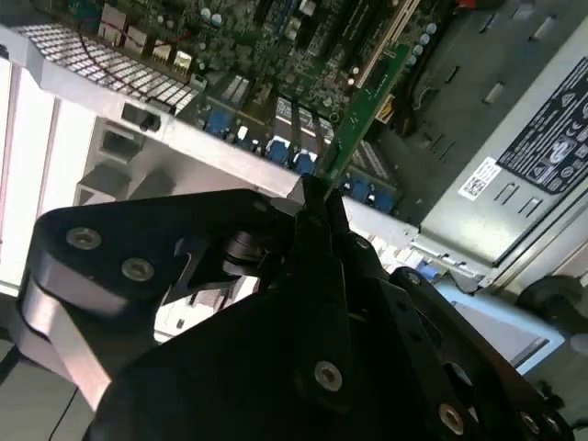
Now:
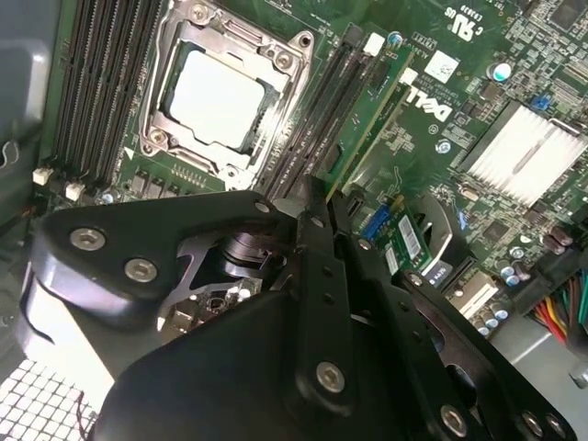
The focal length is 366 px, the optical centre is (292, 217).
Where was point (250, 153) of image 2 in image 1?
out of view
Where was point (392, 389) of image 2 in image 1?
on the gripper
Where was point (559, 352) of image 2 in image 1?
[473, 26]
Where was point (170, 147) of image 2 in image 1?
out of view
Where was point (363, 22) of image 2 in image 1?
out of view
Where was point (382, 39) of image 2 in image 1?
out of view
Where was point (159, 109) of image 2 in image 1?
out of view
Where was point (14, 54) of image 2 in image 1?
out of view
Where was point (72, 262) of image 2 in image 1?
on the gripper
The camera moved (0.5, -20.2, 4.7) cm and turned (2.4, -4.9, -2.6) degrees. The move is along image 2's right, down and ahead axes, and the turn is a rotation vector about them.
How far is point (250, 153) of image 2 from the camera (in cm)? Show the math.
Match in image 1: out of view, so can't triangulate
Depth by eye ≈ 20.9 cm
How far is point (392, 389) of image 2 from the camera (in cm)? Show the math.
Match in image 1: it moves with the camera, so can't triangulate
Depth by eye ≈ 7.6 cm
